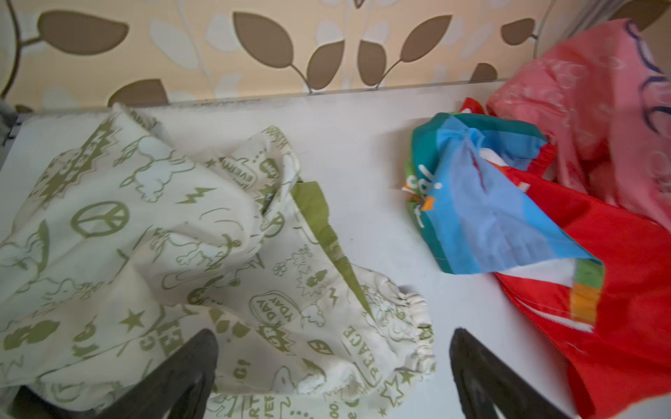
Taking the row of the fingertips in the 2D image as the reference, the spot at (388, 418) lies below it.
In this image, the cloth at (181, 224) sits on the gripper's left.
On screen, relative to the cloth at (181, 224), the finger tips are lower.
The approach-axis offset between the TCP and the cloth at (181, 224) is 9.8 cm.
